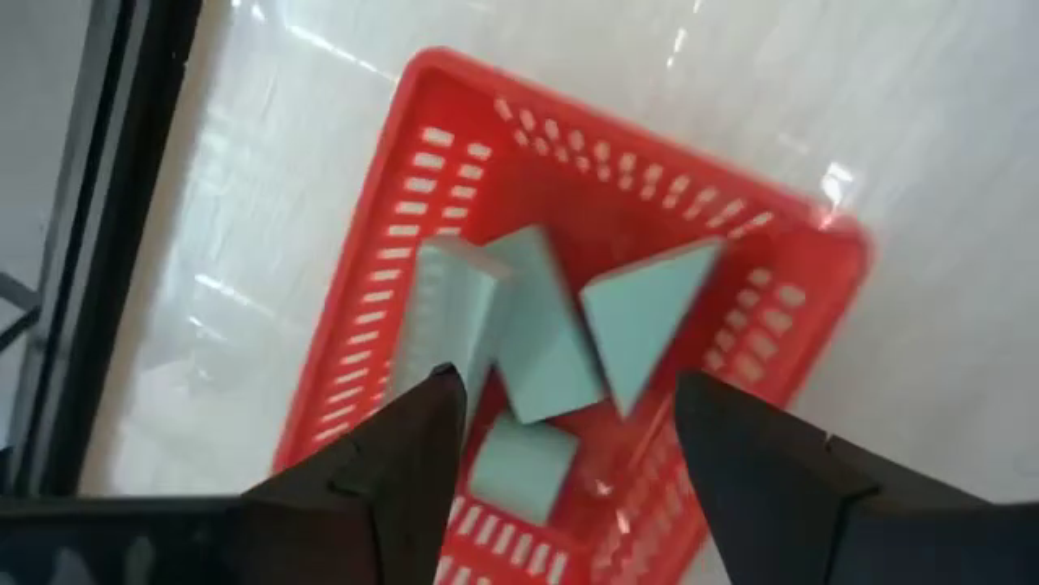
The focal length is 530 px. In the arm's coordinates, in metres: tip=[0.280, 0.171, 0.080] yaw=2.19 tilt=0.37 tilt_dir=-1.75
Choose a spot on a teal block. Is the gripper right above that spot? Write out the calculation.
Teal block: pixel (637, 299)
Where the gripper would land: (602, 348)
Error right in the picture ≈ 0.009 m
Error up in the picture ≈ 0.014 m
Picture right, in the arm's axes = (cos(yaw), sin(yaw)) = (cos(2.19), sin(2.19)) = (-0.580, 0.814)
Picture up, in the arm's axes = (-sin(yaw), cos(yaw)) = (-0.814, -0.580)
Move = error right × picture right + error up × picture up = 0.009 × (-0.580, 0.814) + 0.014 × (-0.814, -0.580) = (-0.017, -0.001) m
Goal = tip + move = (0.280, 0.171) + (-0.017, -0.001) = (0.263, 0.170) m
Distance to move = √((-0.017)² + (-0.001)²) = 0.017 m
Lined up (within 0.02 m)? 0.017 < 0.02, so yes
